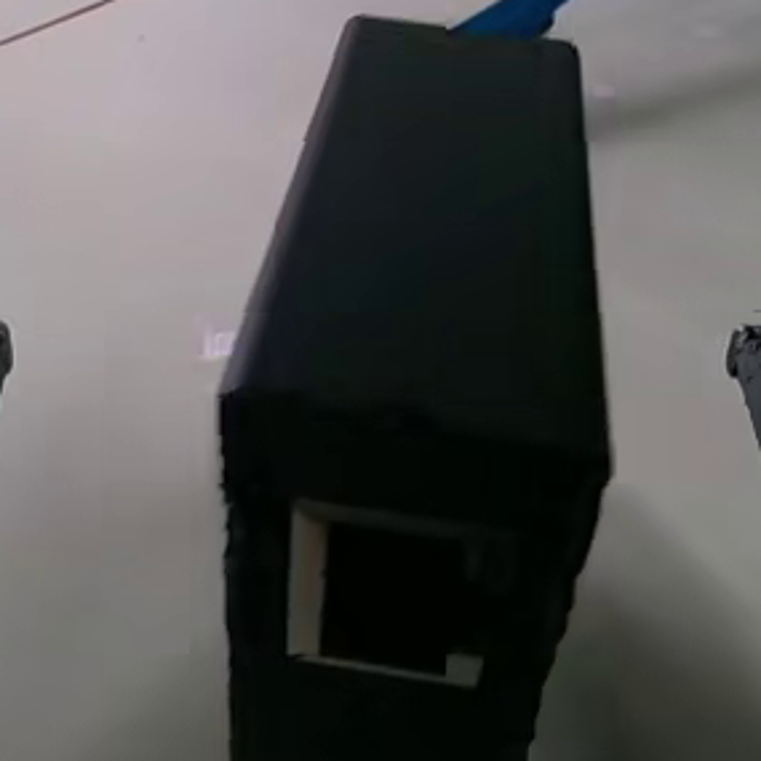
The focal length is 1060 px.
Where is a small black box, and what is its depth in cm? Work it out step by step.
Position in the image: (415, 404)
Opposite edges: (225, 464), (610, 464)
Apparent span = 610 - 225 = 385 px
Real span: about 2.3 cm
Depth = focal length * real span / apparent span = 1060 * 2.3 / 385 = 6.3 cm
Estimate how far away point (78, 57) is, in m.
0.22
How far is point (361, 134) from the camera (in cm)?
8.8
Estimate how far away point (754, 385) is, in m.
0.10
